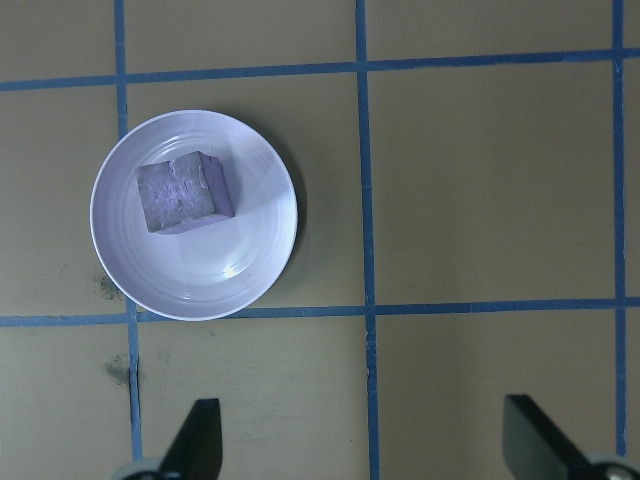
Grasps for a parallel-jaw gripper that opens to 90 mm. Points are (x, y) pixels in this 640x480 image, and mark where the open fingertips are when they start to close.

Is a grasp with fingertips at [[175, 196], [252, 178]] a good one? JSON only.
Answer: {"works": false, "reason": "finger_hits_object"}

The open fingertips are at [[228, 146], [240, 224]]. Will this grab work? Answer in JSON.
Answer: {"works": false, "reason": "slips"}

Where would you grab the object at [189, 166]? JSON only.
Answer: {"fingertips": [[152, 162], [214, 230]]}

